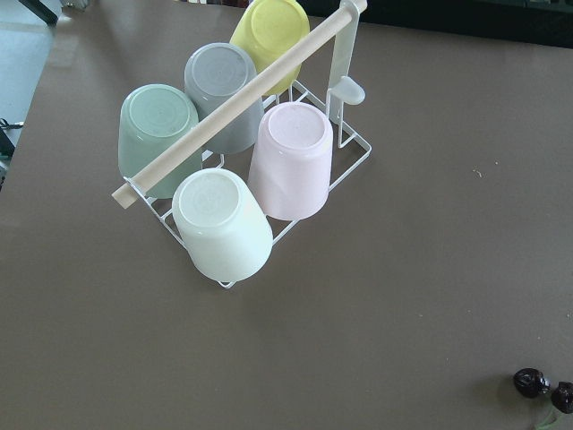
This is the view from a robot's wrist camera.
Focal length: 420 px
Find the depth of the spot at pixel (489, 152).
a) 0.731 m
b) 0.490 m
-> b
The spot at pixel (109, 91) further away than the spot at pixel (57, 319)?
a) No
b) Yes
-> b
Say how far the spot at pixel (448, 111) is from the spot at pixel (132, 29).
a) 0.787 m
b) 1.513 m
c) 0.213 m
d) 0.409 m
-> d
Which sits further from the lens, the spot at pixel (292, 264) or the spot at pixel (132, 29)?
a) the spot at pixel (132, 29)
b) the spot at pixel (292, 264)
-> a
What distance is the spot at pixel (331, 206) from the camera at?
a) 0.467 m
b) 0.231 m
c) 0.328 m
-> a
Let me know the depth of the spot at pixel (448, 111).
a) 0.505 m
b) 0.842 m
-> a
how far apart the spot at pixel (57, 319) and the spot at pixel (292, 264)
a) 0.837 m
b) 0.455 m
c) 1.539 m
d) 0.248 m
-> d
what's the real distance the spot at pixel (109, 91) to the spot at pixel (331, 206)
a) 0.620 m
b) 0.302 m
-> b
